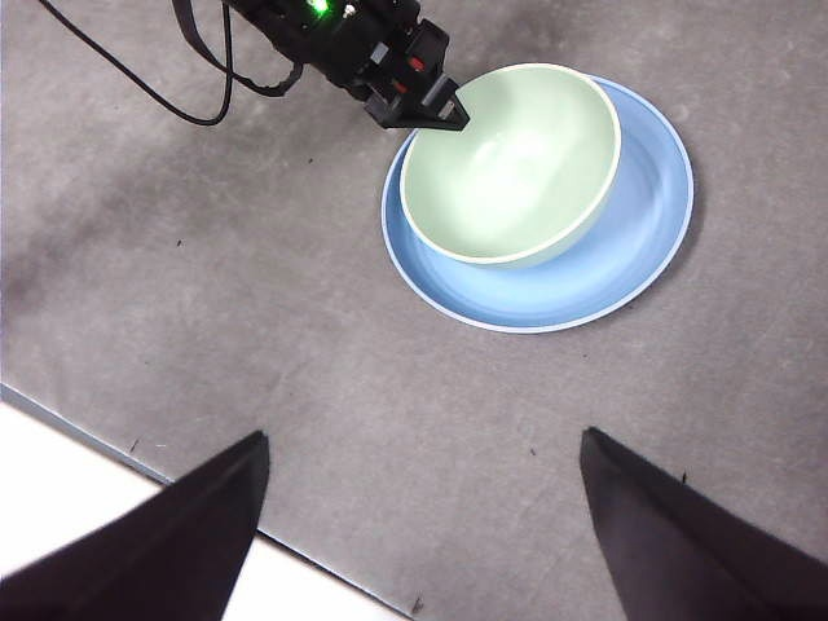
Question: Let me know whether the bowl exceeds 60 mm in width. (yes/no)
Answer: yes

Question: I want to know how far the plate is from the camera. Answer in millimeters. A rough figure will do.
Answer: ~368 mm

